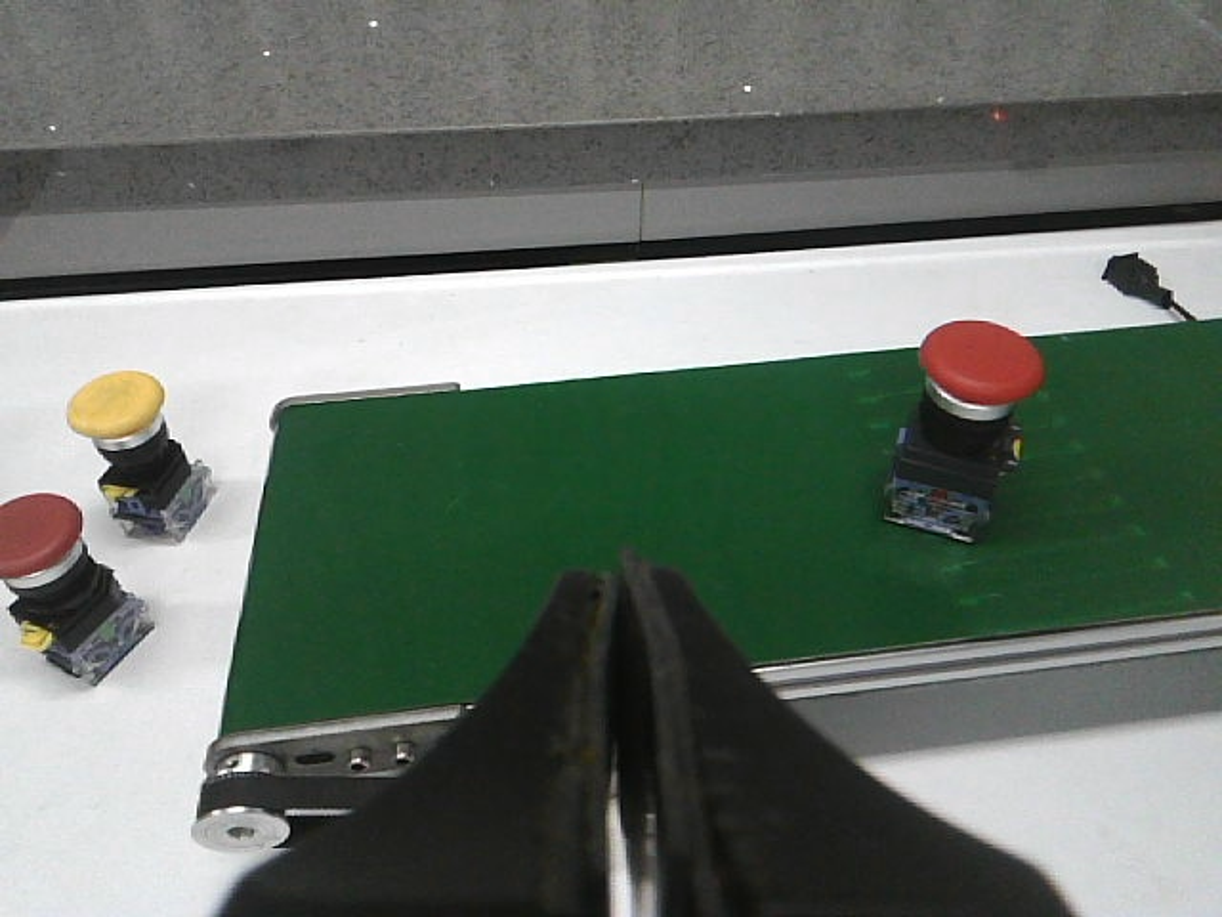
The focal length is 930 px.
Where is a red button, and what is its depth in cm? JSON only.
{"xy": [978, 362], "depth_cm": 31.1}
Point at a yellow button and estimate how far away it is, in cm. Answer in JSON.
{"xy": [117, 405], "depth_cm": 39.1}
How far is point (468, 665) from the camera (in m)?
0.311
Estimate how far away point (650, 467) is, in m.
0.374
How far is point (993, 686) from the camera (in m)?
0.331
